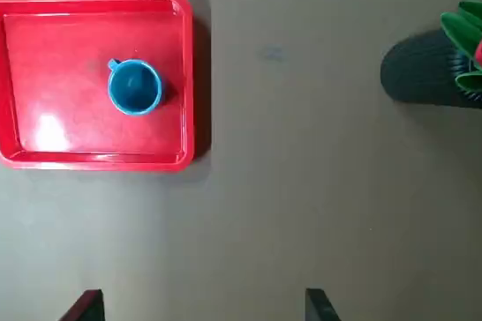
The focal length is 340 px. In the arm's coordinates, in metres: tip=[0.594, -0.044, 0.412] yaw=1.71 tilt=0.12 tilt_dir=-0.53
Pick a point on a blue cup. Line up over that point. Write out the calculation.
Blue cup: at (133, 83)
Going straight down, the gripper lands at: (241, 153)
Error right in the picture ≈ -0.164 m
Error up in the picture ≈ 0.111 m
Picture right, in the arm's axes = (cos(yaw), sin(yaw)) = (cos(1.71), sin(1.71)) = (-0.139, 0.990)
Picture up, in the arm's axes = (-sin(yaw), cos(yaw)) = (-0.990, -0.139)
Move = error right × picture right + error up × picture up = -0.164 × (-0.139, 0.990) + 0.111 × (-0.990, -0.139) = (-0.087, -0.178) m
Goal = tip + move = (0.594, -0.044) + (-0.087, -0.178) = (0.507, -0.222) m
Length of the move = √((-0.087)² + (-0.178)²) = 0.198 m
Lined up already (within 0.02 m)? 0.198 ≥ 0.02, so no
